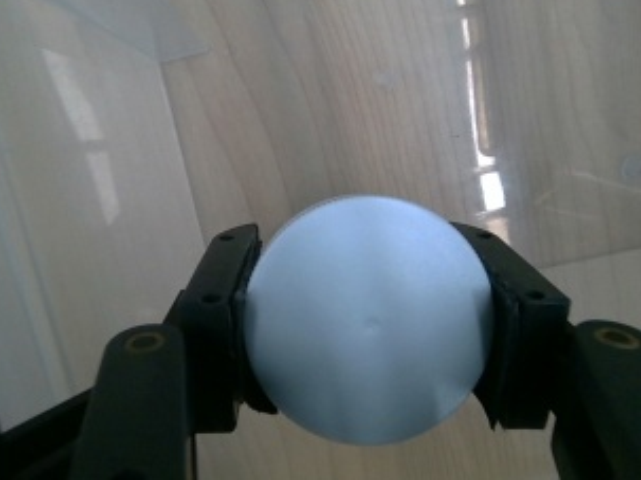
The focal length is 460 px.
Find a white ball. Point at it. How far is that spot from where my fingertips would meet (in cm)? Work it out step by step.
Where the fingertips would meet: pixel (348, 261), depth ≈ 11.2 cm
White ball: pixel (371, 318), depth ≈ 7.7 cm
Ahead = object depth - fingertip depth = 7.7 - 11.2 = -3.5 cm
Right of the fingertips ≈ 0.1 cm
Down from the fingertips ≈ 0.7 cm
Straight-line distance = √(ahead² + right² + down²) = √((-3.5)² + 0.1² + 0.7²) = 3.6 cm
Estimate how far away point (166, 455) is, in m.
0.050
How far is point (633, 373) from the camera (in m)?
0.061
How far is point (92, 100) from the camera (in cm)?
14.6
